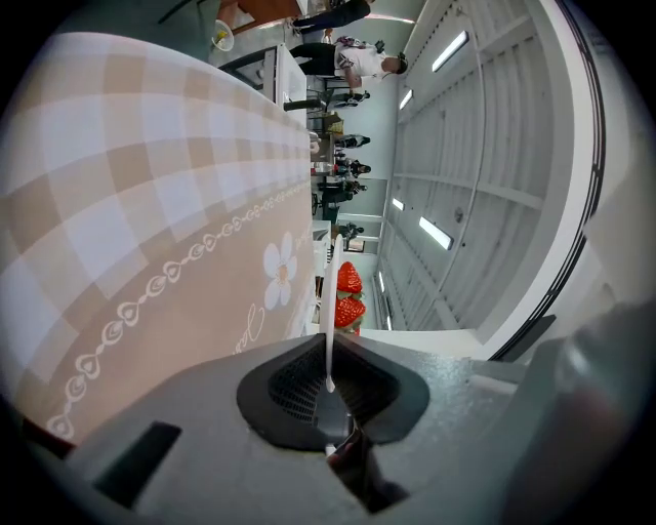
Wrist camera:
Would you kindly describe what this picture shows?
This sideways wide-angle view from a gripper shows a table with a beige and white checked, flower-decorated covering, something with a strawberry design near the jaws, and people in a large room with ceiling lights behind.

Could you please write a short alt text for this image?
A sideways fisheye view from a gripper over a patterned tablecloth, with people in a large, bright room beyond.

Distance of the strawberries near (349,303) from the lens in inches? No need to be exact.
6

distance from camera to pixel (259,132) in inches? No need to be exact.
7

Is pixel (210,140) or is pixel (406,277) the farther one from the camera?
pixel (406,277)

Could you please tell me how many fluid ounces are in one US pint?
One US pint is 16 US fluid ounces.

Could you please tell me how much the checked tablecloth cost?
I'm afraid the photo can't tell me what the tablecloth cost.

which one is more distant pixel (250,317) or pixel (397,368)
pixel (250,317)

